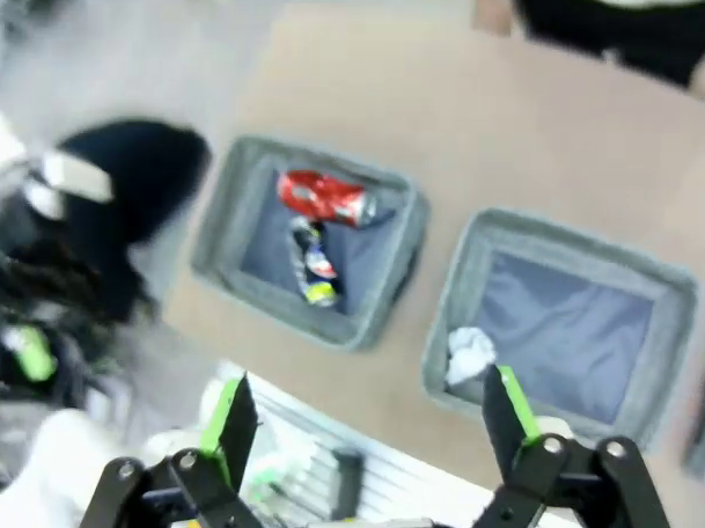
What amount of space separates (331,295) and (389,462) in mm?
332

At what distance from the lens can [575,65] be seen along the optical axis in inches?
19.60

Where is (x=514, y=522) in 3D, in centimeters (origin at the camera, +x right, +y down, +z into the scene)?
(3.4, 5.3, 7.2)

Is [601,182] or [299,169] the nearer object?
[601,182]

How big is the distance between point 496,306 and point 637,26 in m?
0.485

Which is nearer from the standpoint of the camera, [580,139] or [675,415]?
[675,415]

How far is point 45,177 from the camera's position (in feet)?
0.970

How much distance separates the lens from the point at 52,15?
2982 mm

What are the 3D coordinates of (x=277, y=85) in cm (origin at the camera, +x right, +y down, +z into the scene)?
(-12.7, -30.6, 67.4)

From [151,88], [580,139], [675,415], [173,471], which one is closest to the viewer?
[173,471]

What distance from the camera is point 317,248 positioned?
54.4cm

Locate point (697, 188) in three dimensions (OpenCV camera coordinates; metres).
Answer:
(0.450, -0.101, 0.414)

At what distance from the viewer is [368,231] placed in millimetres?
569

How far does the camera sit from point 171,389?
1781 mm

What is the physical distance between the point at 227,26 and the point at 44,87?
7.281ft

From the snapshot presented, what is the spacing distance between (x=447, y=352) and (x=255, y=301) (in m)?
0.286

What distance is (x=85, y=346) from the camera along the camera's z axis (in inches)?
81.94

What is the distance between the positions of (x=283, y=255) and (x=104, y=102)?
2.519 m

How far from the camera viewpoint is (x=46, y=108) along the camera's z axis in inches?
106.20

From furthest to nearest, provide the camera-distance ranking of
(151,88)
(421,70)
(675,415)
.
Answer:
(151,88) → (421,70) → (675,415)

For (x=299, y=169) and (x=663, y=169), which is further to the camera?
(x=299, y=169)

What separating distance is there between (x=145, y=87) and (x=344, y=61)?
2081 millimetres

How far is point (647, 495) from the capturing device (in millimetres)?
69
